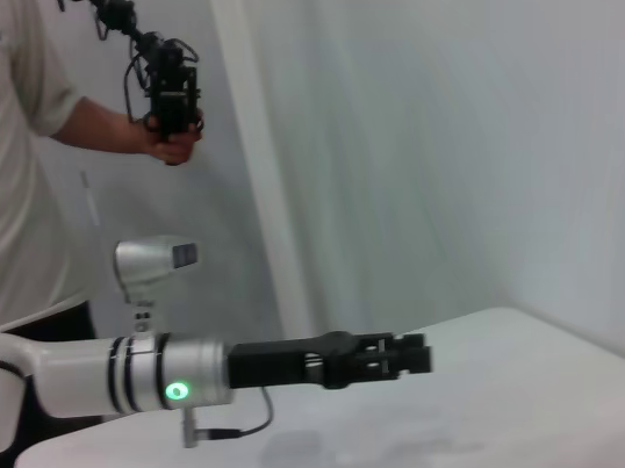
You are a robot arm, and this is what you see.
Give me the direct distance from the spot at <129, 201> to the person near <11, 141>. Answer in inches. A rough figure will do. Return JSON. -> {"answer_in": 30}
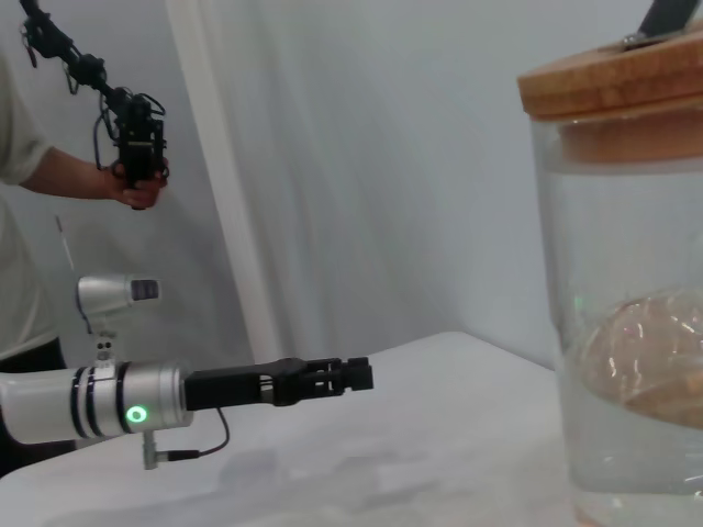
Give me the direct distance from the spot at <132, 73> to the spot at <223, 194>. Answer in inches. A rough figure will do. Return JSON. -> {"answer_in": 16}
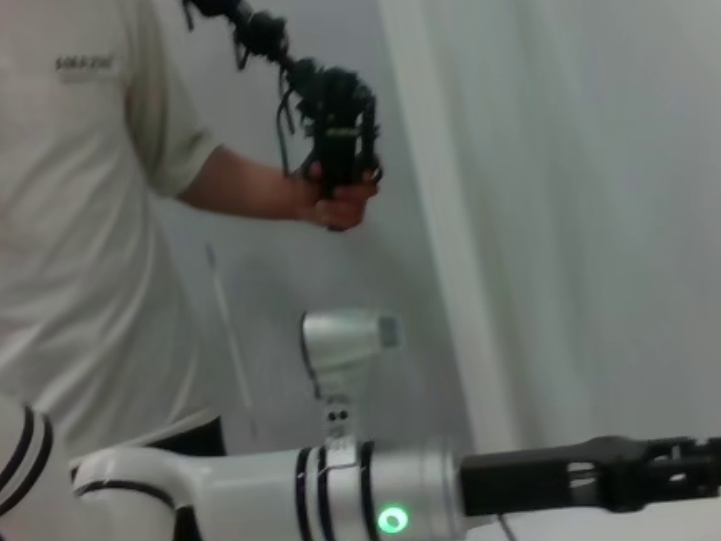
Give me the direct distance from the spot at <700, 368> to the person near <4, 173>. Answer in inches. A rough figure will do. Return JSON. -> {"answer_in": 31}
